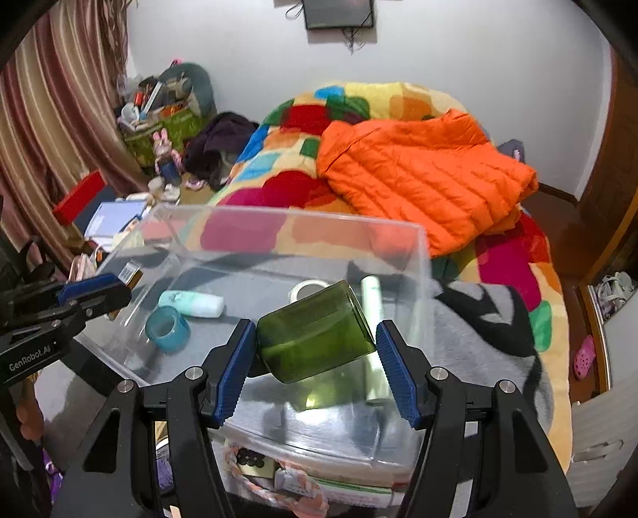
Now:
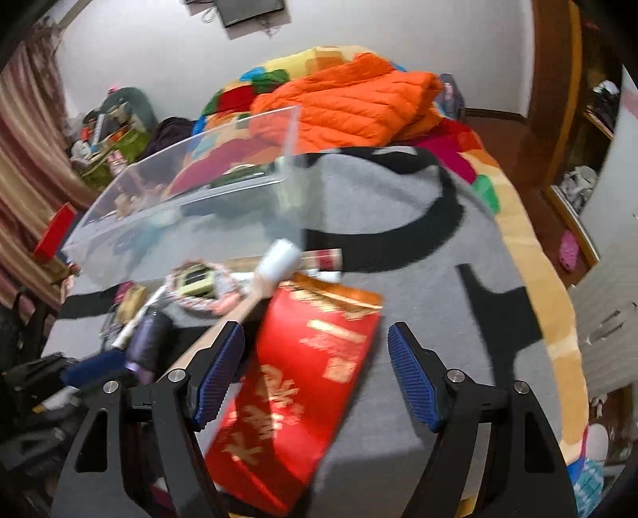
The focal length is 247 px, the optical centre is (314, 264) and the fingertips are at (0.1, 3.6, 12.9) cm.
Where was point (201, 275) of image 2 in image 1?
[258, 462]
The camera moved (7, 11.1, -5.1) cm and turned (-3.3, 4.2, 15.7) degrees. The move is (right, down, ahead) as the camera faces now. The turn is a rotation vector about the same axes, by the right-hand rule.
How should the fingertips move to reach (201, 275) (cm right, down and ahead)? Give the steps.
Match in image 1: (258, 462)
Lens distortion: too large to triangulate
Estimated depth ≈ 16.8 cm
Right of the camera ≈ -8.3 cm
Down from the camera ≈ 0.8 cm
From the fingertips = (right, down, depth) − fingertips = (-8.3, 0.8, 16.8) − (0.1, 3.6, 12.9) = (-8.4, -2.8, 3.9) cm
Would the fingertips close on that exact spot? no
